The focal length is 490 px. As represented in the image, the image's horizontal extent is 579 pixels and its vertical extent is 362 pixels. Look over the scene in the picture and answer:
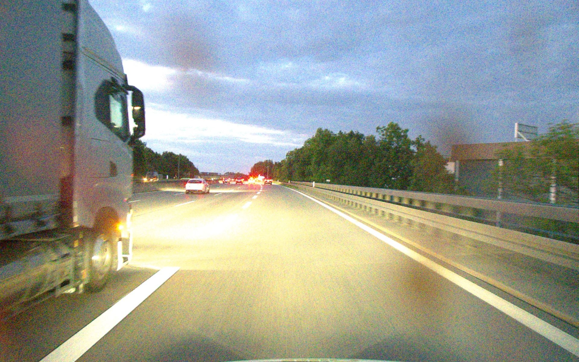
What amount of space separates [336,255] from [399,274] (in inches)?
87.0

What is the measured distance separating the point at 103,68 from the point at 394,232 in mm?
9726

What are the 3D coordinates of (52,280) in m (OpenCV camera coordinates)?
(-2.51, 1.01, 5.04)

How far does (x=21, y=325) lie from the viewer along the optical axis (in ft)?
15.1

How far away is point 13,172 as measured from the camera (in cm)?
455

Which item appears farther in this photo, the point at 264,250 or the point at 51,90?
the point at 264,250

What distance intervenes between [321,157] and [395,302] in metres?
72.6

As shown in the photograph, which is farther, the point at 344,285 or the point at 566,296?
the point at 344,285

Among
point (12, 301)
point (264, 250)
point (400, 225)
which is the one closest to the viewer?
point (12, 301)

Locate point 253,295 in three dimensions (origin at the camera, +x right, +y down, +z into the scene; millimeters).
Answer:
(-541, 1478, 6446)

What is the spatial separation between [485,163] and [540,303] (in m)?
67.3

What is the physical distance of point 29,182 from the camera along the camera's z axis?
451 centimetres

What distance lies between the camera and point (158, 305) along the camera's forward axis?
587 centimetres

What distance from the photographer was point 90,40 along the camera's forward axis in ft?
20.1

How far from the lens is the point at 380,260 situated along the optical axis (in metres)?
9.41

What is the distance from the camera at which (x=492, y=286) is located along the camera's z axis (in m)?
7.16

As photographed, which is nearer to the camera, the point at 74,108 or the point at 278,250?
the point at 74,108

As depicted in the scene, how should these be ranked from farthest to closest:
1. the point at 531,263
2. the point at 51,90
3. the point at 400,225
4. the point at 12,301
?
1. the point at 400,225
2. the point at 531,263
3. the point at 51,90
4. the point at 12,301

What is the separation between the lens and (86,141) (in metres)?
5.79

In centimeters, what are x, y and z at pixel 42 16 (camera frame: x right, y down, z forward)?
(-251, -153, 484)

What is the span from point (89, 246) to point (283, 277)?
2973 mm

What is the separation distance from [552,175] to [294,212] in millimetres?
20657

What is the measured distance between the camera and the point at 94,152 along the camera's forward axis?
6.07 metres
